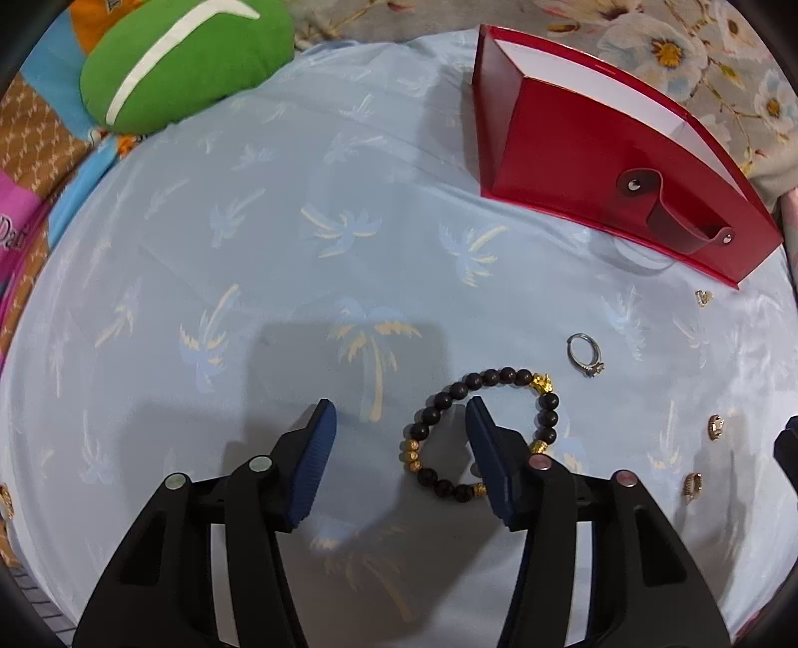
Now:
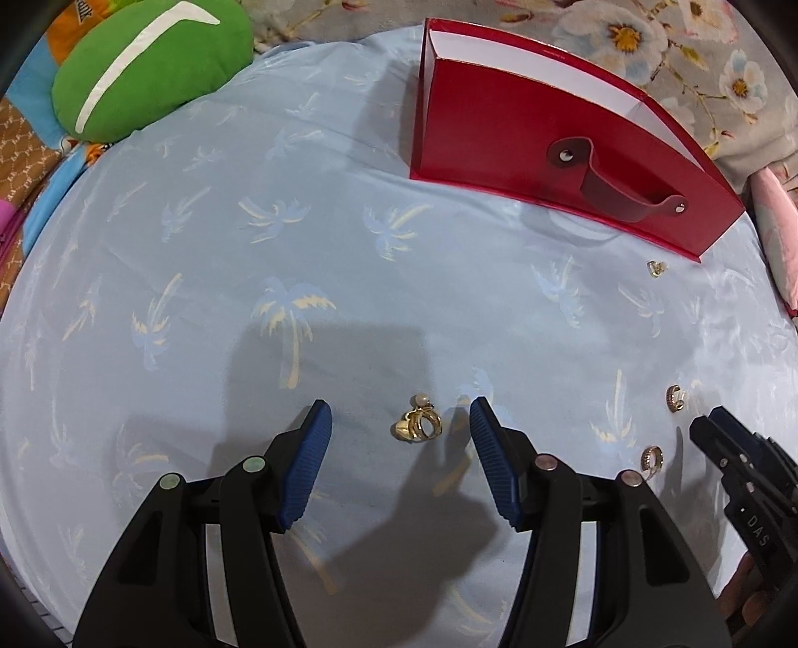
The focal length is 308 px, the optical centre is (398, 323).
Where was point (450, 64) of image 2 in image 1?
[536, 84]
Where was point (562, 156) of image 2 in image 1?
[630, 185]
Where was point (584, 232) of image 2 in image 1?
[643, 260]
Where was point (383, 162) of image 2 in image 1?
[453, 176]
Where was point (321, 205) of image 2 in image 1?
[393, 219]
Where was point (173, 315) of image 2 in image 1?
[230, 332]
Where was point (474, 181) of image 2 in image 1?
[544, 203]
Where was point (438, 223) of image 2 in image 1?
[514, 247]
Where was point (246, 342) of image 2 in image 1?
[321, 368]
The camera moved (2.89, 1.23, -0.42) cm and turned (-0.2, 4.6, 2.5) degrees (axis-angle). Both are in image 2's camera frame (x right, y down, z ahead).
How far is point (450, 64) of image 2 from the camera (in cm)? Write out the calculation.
Same point in image 1: (536, 84)
Lens distortion: too large to triangulate
Depth by eye ≈ 11.9 cm
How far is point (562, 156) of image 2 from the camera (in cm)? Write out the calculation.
Same point in image 1: (630, 185)
Lens distortion: too large to triangulate
Depth by eye ≈ 16.1 cm
